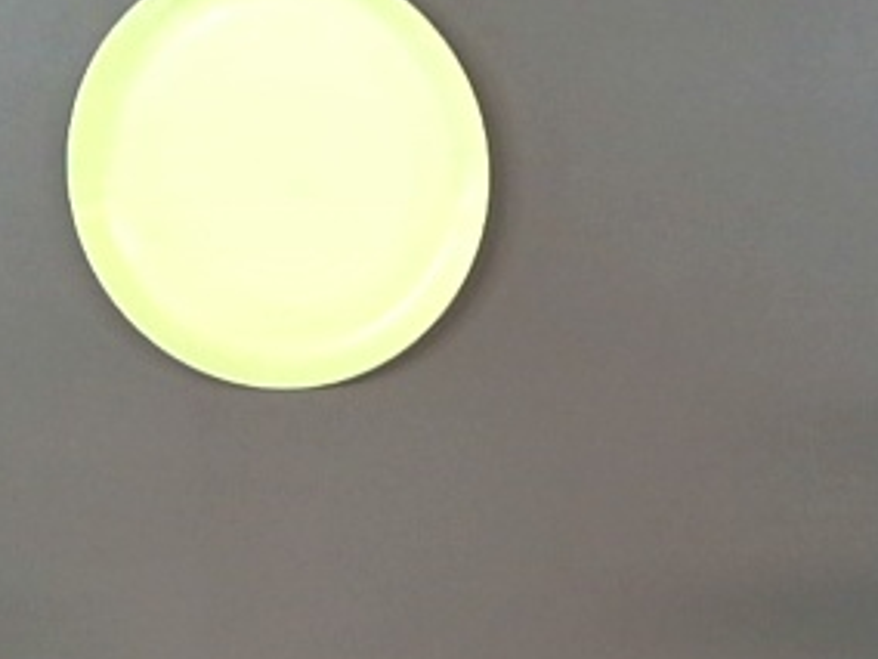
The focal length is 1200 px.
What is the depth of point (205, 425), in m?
0.58
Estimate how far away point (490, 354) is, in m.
0.56
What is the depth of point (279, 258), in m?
0.55
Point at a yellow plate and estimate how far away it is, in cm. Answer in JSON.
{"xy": [279, 153], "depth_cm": 53.4}
